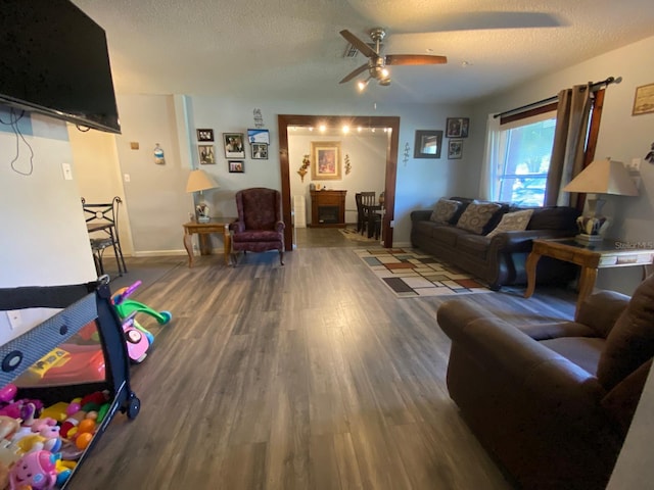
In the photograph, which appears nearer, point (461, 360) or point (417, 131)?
point (461, 360)

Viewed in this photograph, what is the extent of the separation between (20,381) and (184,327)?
92cm

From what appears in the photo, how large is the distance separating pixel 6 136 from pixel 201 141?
105 inches

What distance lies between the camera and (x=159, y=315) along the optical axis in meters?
2.22

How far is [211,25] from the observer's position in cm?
214

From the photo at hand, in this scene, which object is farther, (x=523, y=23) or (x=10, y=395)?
(x=523, y=23)

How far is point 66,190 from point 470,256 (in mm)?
3852

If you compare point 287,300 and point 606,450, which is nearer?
point 606,450

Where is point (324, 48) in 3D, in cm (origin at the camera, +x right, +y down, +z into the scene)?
(-2, -181, 254)

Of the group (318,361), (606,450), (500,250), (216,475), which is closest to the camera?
(606,450)

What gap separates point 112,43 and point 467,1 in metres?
2.87

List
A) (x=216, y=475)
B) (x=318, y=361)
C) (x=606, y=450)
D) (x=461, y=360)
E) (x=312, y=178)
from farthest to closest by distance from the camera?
(x=312, y=178) → (x=318, y=361) → (x=461, y=360) → (x=216, y=475) → (x=606, y=450)

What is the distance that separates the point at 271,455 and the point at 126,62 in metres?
3.70

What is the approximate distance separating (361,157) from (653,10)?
17.8 feet

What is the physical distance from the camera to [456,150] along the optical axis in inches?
183

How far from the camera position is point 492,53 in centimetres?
265

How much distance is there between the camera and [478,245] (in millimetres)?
3061

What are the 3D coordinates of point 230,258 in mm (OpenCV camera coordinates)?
(-1453, 208, 4160)

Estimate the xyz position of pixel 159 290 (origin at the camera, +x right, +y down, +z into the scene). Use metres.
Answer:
(-1.81, 0.49, 3.00)

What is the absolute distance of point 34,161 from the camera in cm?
185

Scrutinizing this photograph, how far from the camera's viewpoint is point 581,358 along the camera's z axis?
1113mm

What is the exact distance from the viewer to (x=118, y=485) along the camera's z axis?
1054 millimetres

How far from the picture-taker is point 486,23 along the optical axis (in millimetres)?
2145
